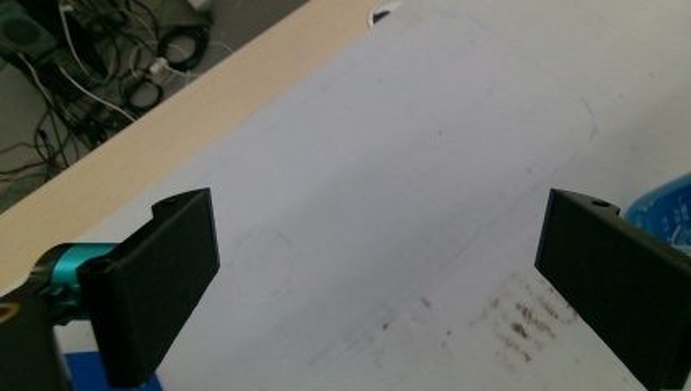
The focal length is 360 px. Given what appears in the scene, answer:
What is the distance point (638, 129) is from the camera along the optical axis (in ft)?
0.855

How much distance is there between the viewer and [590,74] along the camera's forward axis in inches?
11.08

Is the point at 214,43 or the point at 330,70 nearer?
the point at 330,70

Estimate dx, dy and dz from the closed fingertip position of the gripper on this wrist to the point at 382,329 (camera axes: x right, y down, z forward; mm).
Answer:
(15, 83, 125)

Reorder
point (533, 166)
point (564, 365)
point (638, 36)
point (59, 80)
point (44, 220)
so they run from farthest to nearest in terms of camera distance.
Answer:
point (59, 80)
point (44, 220)
point (638, 36)
point (533, 166)
point (564, 365)

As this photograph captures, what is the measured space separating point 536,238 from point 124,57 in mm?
1504

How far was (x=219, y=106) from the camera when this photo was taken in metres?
0.345

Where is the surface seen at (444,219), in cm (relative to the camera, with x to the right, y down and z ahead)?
(7.2, 1.7, 25.8)

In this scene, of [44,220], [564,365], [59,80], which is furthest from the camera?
[59,80]

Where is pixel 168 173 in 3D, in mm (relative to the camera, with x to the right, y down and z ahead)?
(-155, -19, 308)

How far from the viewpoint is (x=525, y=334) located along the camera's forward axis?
22.5 cm

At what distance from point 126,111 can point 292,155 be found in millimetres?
1179

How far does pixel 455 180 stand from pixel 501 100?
8.0 cm

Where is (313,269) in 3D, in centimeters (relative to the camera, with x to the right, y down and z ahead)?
(-2.3, 5.4, 25.9)

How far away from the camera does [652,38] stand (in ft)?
0.933

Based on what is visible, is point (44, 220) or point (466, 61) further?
point (44, 220)

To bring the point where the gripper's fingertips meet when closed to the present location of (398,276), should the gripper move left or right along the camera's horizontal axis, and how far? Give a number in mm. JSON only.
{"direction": "right", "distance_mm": 28}

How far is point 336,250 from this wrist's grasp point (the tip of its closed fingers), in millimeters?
153

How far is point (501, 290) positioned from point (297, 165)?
178 millimetres

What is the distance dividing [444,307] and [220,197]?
19.2 cm

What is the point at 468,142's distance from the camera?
276 millimetres

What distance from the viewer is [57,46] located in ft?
3.700

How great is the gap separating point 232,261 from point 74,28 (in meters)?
1.347

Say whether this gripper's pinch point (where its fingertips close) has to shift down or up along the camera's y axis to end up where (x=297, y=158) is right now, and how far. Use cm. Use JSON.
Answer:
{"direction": "up", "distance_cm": 3.8}

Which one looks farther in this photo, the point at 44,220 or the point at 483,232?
the point at 44,220

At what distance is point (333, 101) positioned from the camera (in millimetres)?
308

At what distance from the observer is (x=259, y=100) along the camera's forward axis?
338 millimetres
